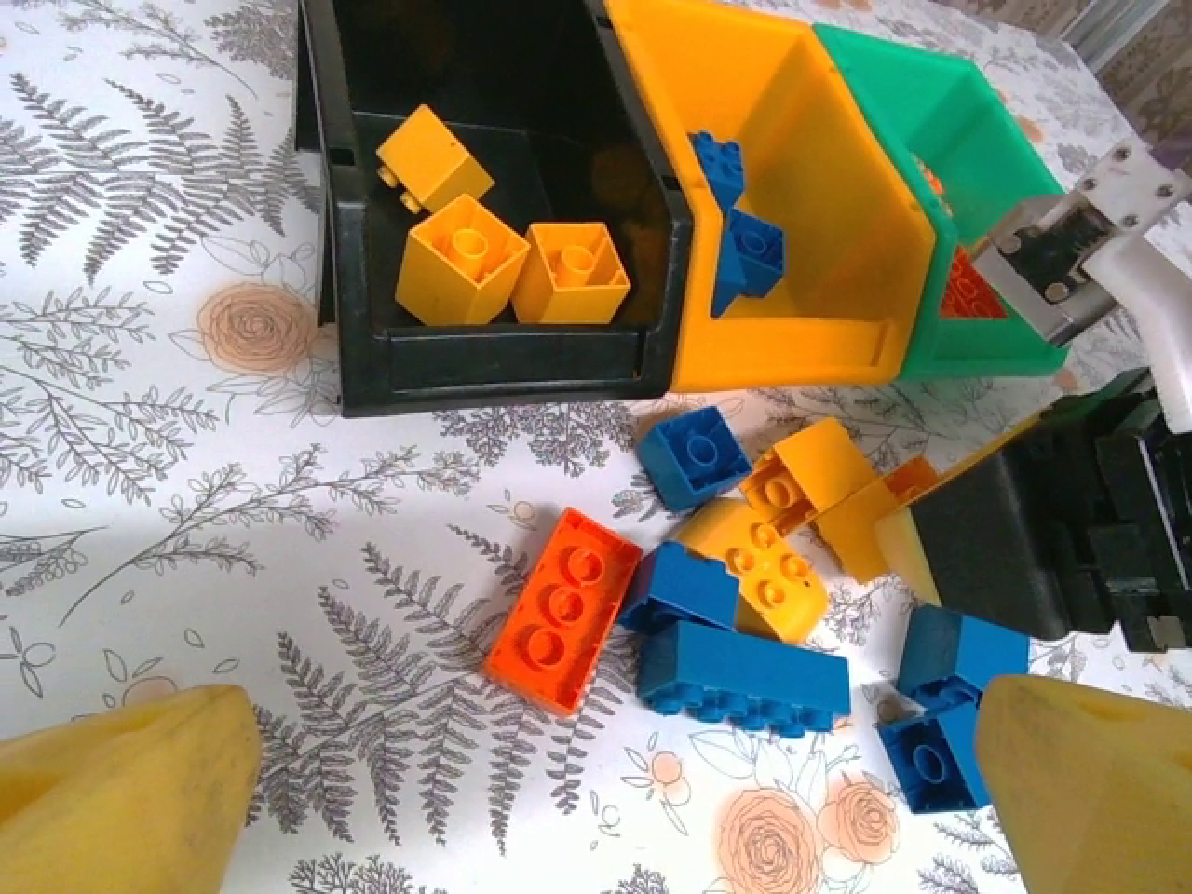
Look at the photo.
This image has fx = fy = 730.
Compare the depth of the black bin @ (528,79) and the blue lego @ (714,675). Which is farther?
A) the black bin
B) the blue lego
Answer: A
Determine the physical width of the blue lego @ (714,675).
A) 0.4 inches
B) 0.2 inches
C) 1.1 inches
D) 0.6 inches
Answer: C
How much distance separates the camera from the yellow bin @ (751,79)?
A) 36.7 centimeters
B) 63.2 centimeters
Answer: A
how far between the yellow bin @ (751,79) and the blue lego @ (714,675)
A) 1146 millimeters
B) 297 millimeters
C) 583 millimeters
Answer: B
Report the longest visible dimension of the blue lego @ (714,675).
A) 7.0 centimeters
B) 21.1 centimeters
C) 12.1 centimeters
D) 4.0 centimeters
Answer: A
